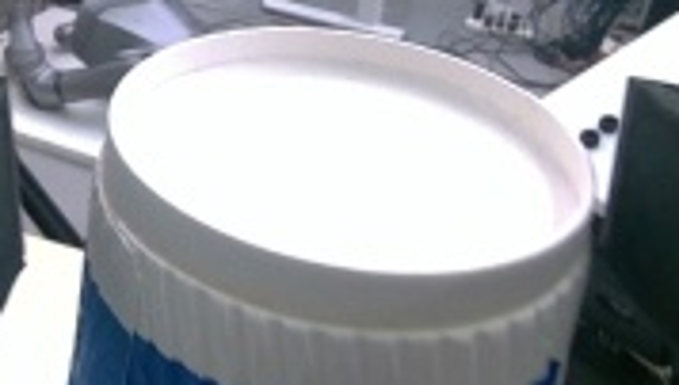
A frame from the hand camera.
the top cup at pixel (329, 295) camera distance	0.08 metres
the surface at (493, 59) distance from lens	2.79 metres
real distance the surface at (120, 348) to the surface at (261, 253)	0.02 metres
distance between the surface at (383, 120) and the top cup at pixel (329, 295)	0.03 metres
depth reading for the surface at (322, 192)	0.09 metres
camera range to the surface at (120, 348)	0.08 metres
